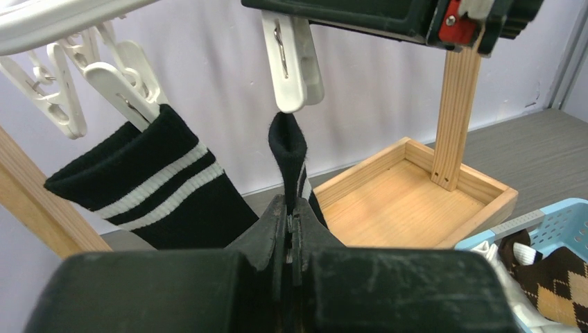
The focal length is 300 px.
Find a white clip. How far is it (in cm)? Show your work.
Position in the image: (299, 89)
Opposite edges: (269, 63), (315, 54)
Apparent span = √((315 - 269)² + (63 - 54)²) = 47 px
Physical span ≈ 2.0 cm
Depth = focal length · physical span / apparent span = 300 · 2.0 / 47 = 12.8 cm
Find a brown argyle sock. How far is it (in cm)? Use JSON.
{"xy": [552, 277], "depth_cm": 35.5}
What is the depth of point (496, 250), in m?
0.388
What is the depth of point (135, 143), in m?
0.133
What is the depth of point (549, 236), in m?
0.433
